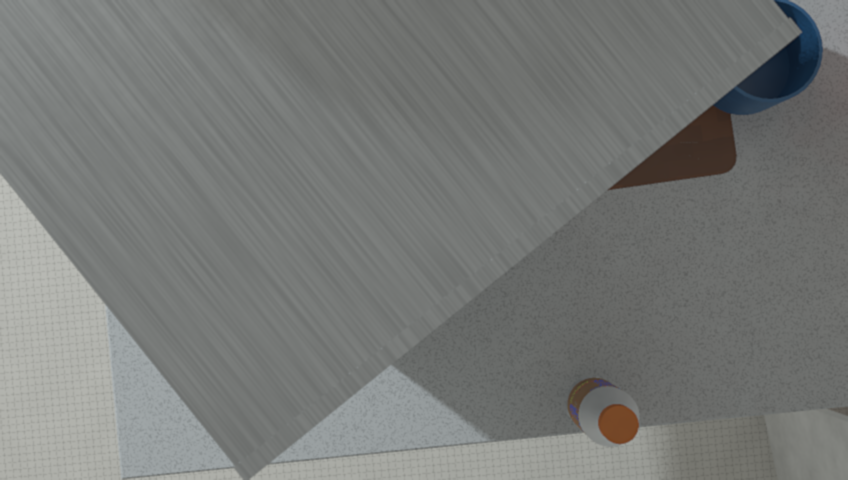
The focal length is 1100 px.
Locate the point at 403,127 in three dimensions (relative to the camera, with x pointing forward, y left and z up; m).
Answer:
(0.352, 0.007, 0.036)

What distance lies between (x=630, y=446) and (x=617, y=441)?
1077 millimetres

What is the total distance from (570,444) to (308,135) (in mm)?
1622

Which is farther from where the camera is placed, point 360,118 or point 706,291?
point 706,291

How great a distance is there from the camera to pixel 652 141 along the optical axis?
352 millimetres

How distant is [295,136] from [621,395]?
1.978 ft

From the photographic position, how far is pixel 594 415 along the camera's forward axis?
88.7 centimetres

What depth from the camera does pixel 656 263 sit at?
1007mm

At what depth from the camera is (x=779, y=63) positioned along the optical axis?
1.007 meters

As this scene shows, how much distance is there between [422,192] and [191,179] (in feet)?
0.242

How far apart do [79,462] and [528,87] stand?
1721mm

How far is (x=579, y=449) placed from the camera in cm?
190.1

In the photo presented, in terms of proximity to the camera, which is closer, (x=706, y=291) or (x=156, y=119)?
(x=156, y=119)

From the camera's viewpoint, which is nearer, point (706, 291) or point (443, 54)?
point (443, 54)

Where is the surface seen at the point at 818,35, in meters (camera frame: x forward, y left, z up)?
(0.932, -0.333, 0.173)

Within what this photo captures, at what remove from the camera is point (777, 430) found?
1.840 m

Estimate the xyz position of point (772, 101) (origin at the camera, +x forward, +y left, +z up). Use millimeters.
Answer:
(930, -294, 117)

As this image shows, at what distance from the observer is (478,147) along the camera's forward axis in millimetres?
352

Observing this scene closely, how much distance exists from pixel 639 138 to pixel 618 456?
1.622 meters

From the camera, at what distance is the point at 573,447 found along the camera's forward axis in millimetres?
1901

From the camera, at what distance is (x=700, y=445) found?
190.2cm
